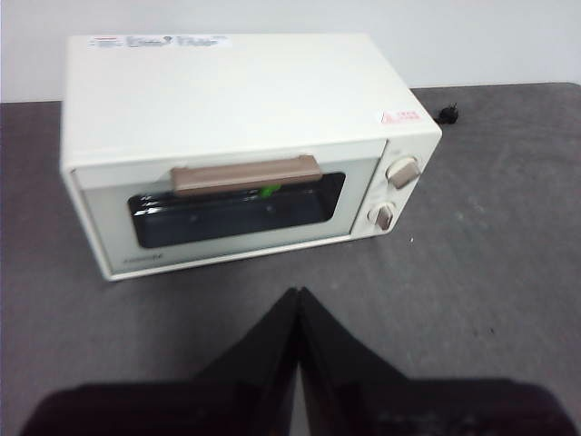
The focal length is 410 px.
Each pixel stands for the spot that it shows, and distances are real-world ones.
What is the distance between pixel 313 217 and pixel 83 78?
275 millimetres

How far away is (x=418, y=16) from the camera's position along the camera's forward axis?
2.461 ft

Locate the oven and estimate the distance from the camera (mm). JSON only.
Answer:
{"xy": [228, 91], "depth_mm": 415}

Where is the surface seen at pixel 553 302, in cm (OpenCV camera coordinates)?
(34.7, 11.4, 56.1)

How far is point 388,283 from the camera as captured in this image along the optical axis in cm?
54.3

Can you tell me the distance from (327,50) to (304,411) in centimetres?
41.0

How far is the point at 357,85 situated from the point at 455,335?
0.322 meters

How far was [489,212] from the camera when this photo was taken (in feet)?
2.167

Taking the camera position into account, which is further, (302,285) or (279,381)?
(302,285)

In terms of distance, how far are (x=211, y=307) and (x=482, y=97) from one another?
0.740 m

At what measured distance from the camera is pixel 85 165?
0.328 meters

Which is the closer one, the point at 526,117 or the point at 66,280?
the point at 66,280

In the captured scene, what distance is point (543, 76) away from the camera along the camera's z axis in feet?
3.149

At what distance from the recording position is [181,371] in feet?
1.430

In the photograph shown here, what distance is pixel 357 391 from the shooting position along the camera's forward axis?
0.056 metres

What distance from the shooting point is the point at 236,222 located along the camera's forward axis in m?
0.456

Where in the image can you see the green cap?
[270,190]

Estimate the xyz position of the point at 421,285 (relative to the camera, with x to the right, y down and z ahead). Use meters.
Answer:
(0.165, 0.089, 0.549)

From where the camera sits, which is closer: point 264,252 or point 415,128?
point 415,128
